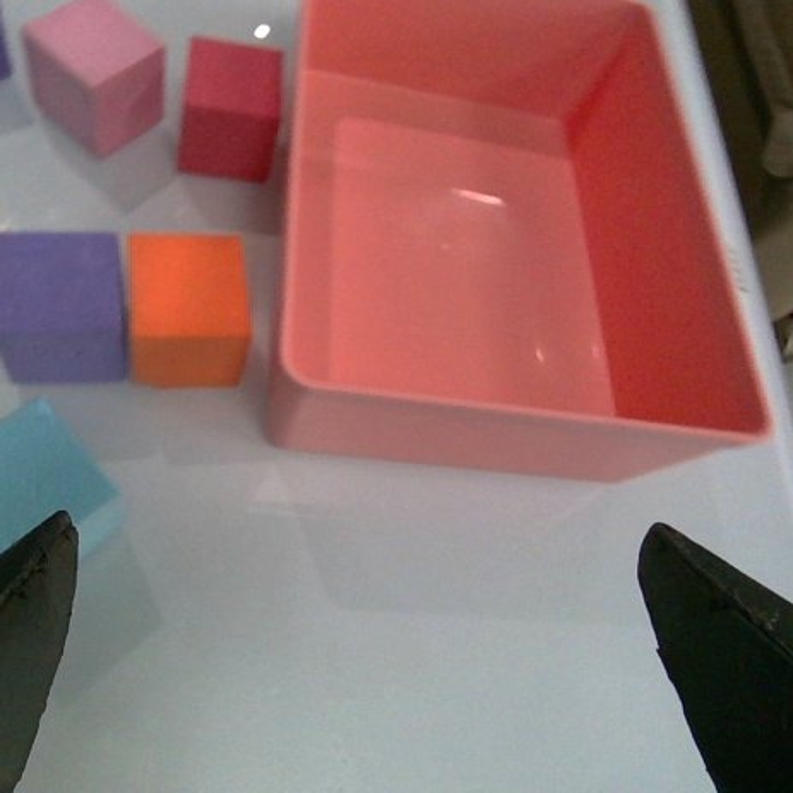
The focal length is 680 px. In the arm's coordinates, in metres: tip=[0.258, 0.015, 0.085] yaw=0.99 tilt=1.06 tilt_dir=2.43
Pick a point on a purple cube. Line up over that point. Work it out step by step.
Purple cube: at (59, 305)
Spot straight below the gripper: (180, 700)
Error right in the picture ≈ -0.079 m
Error up in the picture ≈ 0.153 m
Picture right, in the arm's axes = (cos(yaw), sin(yaw)) = (cos(0.99), sin(0.99)) = (0.549, 0.836)
Picture up, in the arm's axes = (-sin(yaw), cos(yaw)) = (-0.836, 0.549)
Move = error right × picture right + error up × picture up = -0.079 × (0.549, 0.836) + 0.153 × (-0.836, 0.549) = (-0.171, 0.018) m
New position = tip + move = (0.258, 0.015) + (-0.171, 0.018) = (0.087, 0.033) m
Distance to move = √((-0.171)² + 0.018²) = 0.172 m
Lined up already (within 0.02 m)? 0.172 ≥ 0.02, so no
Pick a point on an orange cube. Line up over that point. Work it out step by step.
Orange cube: at (190, 307)
Spot straight below the gripper: (180, 700)
Error right in the picture ≈ -0.021 m
Error up in the picture ≈ 0.165 m
Picture right, in the arm's axes = (cos(yaw), sin(yaw)) = (cos(0.99), sin(0.99)) = (0.549, 0.836)
Picture up, in the arm's axes = (-sin(yaw), cos(yaw)) = (-0.836, 0.549)
Move = error right × picture right + error up × picture up = -0.021 × (0.549, 0.836) + 0.165 × (-0.836, 0.549) = (-0.149, 0.073) m
New position = tip + move = (0.258, 0.015) + (-0.149, 0.073) = (0.109, 0.088) m
Distance to move = √((-0.149)² + 0.073²) = 0.166 m
Lined up already (within 0.02 m)? 0.166 ≥ 0.02, so no
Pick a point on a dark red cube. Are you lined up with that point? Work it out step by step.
Dark red cube: at (230, 110)
Spot straight below the gripper: (180, 700)
Error right in the picture ≈ -0.012 m (as if seen from straight overhead; perspective puts the point's pixel right of the landing spot)
Error up in the picture ≈ 0.303 m
Picture right, in the arm's axes = (cos(yaw), sin(yaw)) = (cos(0.99), sin(0.99)) = (0.549, 0.836)
Picture up, in the arm's axes = (-sin(yaw), cos(yaw)) = (-0.836, 0.549)
Move = error right × picture right + error up × picture up = -0.012 × (0.549, 0.836) + 0.303 × (-0.836, 0.549) = (-0.260, 0.156) m
New position = tip + move = (0.258, 0.015) + (-0.260, 0.156) = (-0.002, 0.171) m
Distance to move = √((-0.260)² + 0.156²) = 0.303 m
Lined up (within 0.02 m)? 0.303 ≥ 0.02, so no
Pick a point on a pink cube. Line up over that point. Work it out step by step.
Pink cube: at (93, 72)
Spot straight below the gripper: (180, 700)
Error right in the picture ≈ -0.090 m
Error up in the picture ≈ 0.313 m
Picture right, in the arm's axes = (cos(yaw), sin(yaw)) = (cos(0.99), sin(0.99)) = (0.549, 0.836)
Picture up, in the arm's axes = (-sin(yaw), cos(yaw)) = (-0.836, 0.549)
Move = error right × picture right + error up × picture up = -0.090 × (0.549, 0.836) + 0.313 × (-0.836, 0.549) = (-0.311, 0.097) m
New position = tip + move = (0.258, 0.015) + (-0.311, 0.097) = (-0.053, 0.112) m
Distance to move = √((-0.311)² + 0.097²) = 0.326 m
Lined up already (within 0.02 m)? 0.326 ≥ 0.02, so no
